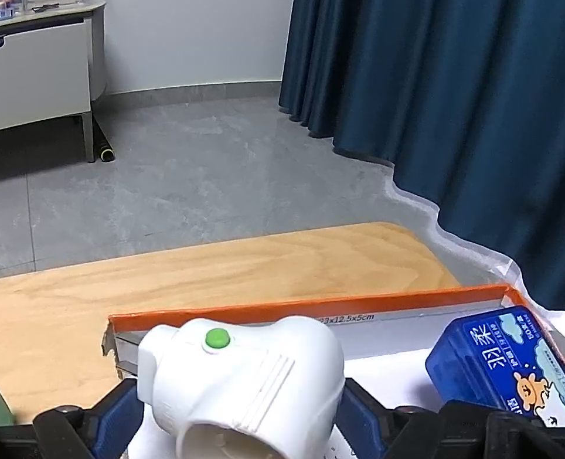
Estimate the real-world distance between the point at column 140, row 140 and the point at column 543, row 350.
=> 130.3 cm.
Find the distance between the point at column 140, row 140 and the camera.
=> 130.1 cm.
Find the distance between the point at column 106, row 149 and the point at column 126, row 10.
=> 52.5 cm.
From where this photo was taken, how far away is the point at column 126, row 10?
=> 127.8 cm.
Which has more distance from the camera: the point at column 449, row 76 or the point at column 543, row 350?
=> The point at column 449, row 76.
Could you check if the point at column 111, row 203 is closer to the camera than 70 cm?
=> No.
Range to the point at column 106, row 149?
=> 117.6 cm.
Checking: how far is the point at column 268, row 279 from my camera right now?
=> 28.5 cm.
